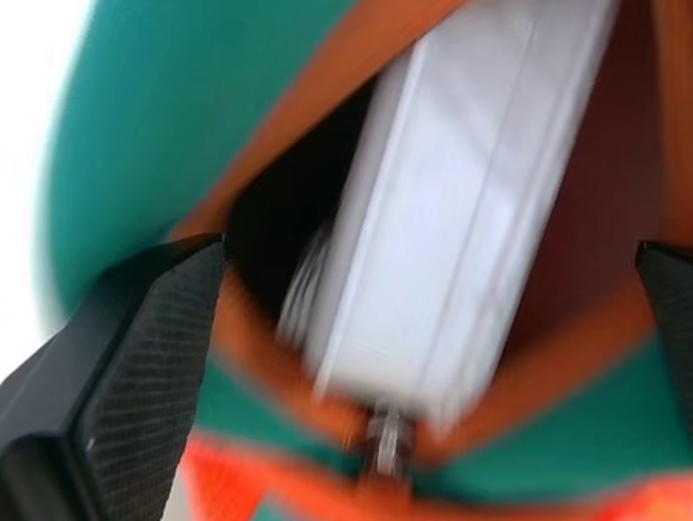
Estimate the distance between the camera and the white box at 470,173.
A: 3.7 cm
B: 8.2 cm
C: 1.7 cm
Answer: B
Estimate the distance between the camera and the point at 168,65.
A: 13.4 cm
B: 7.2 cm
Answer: B
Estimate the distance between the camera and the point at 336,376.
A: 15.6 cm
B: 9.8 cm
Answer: B
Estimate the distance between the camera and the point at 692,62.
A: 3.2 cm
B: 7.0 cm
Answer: B
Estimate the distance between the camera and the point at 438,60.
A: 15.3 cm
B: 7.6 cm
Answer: B
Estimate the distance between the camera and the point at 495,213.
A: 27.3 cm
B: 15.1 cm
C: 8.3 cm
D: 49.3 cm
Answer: C
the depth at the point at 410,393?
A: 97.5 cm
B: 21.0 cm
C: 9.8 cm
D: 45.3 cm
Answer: C
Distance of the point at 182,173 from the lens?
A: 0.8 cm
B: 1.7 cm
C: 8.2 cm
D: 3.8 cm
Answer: C
